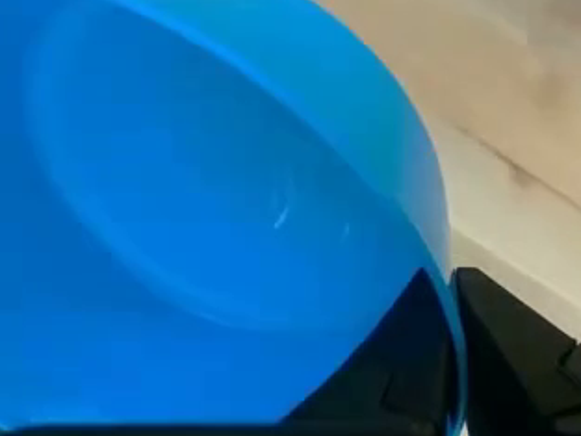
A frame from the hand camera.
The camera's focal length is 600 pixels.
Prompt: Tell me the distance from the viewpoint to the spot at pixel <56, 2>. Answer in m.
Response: 0.125 meters

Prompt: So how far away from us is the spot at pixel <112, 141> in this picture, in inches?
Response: 5.6 inches

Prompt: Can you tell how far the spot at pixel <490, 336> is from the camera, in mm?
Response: 76 millimeters

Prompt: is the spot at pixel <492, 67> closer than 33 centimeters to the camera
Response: yes

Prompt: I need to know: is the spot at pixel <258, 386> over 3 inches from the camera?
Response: yes

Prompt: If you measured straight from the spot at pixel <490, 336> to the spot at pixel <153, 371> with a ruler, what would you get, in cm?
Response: 9.9 centimeters

